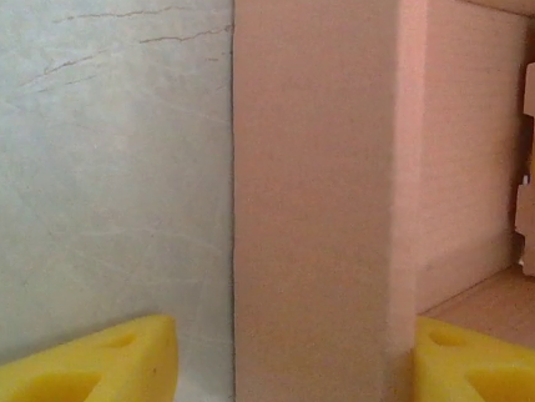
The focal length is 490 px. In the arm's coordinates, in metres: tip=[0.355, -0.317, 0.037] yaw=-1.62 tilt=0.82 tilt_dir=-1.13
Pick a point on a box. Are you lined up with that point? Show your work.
Box: at (400, 0)
Where the gripper would land, going straight down: (280, 340)
Offset right in the image ≈ -0.006 m, after correcting for the viewing angle (in raw pixels, the point is right of the landing spot)
Offset up in the image ≈ 0.058 m
Image right, in the arm's axes = (cos(yaw), sin(yaw)) = (cos(-1.62), sin(-1.62)) = (-0.049, -0.999)
Image up, in the arm's axes = (-sin(yaw), cos(yaw)) = (0.999, -0.049)
Move = offset right × image right + offset up × image up = -0.006 × (-0.049, -0.999) + 0.058 × (0.999, -0.049) = (0.058, 0.003) m
Target = tip + move = (0.355, -0.317) + (0.058, 0.003) = (0.413, -0.314) m
Distance to move = √(0.058² + 0.003²) = 0.058 m
Lined up (within 0.02 m)? 0.058 ≥ 0.02, so no
